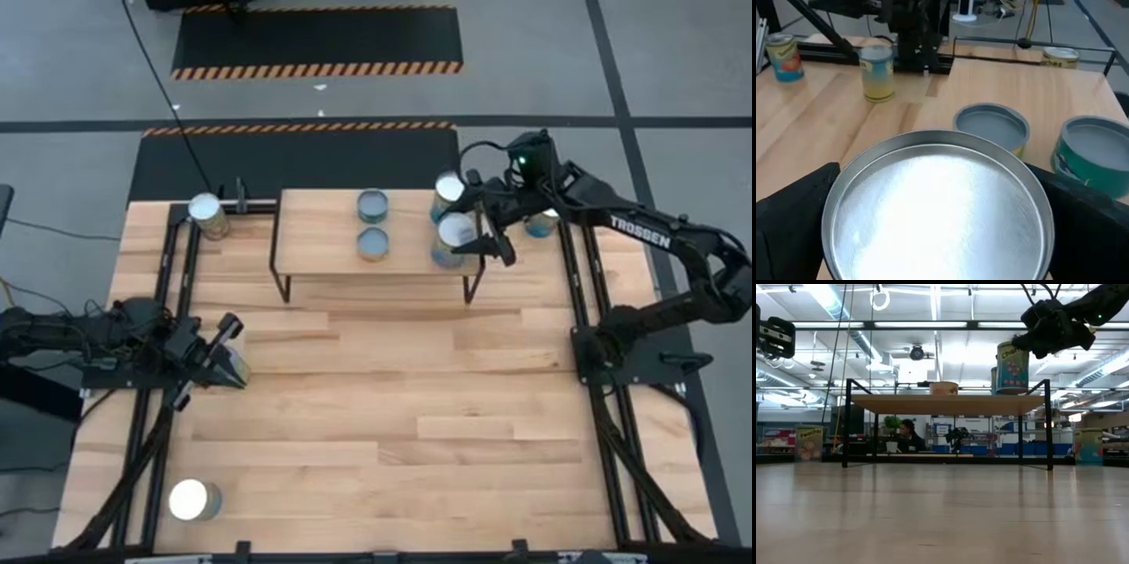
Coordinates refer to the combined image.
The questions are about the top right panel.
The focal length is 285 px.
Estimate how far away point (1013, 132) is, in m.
0.24
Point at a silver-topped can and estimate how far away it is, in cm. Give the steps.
Position in the image: (938, 205)
Endpoints: (825, 205), (1049, 205)
Span in the image = 1049 - 825 = 224 px
Physical span: about 6.8 cm
Distance from the camera = focal length * physical span / span in the image = 285 * 6.8 / 224 = 8.7 cm
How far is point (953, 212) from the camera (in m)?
0.09
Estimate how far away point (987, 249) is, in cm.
8.2
